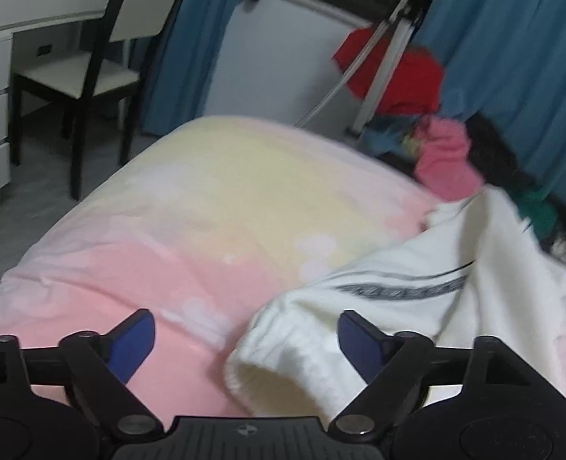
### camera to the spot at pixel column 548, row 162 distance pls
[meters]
approximately 1.64m

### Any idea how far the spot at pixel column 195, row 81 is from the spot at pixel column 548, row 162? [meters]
approximately 1.92m

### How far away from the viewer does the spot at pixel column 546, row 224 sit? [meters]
approximately 1.21m

